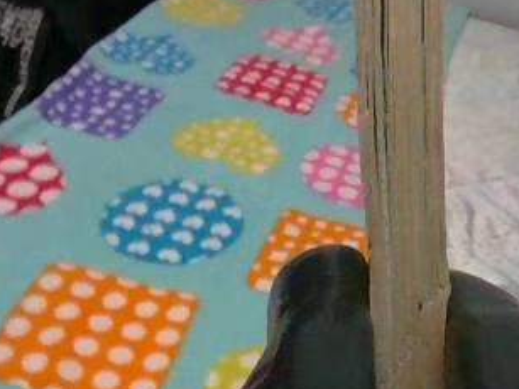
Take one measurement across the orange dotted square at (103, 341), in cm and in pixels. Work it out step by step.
Physical span: about 13.3 cm
Opposite edges: (7, 317), (174, 359)
Apparent span = sqrt((174 - 7)^2 + (359 - 317)^2) = 172 px
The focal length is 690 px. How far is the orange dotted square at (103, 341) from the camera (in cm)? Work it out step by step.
Distance = focal length * physical span / apparent span = 690 * 13.3 / 172 = 53.4 cm
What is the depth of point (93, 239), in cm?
62.7
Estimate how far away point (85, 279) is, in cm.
58.4
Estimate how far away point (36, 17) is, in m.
1.13
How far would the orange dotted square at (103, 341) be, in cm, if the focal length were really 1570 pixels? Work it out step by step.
Distance = focal length * physical span / apparent span = 1570 * 13.3 / 172 = 121.4 cm
